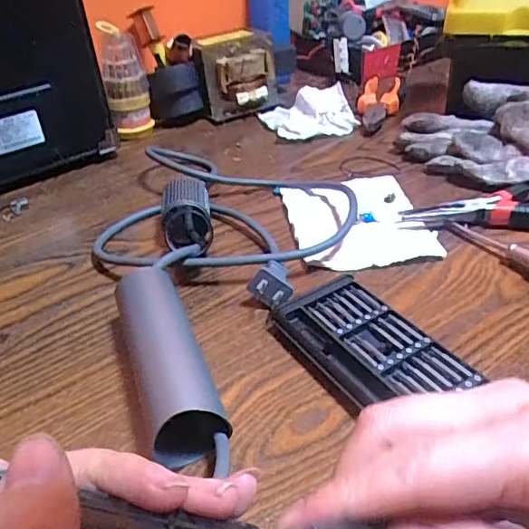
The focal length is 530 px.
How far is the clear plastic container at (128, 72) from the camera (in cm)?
55.3
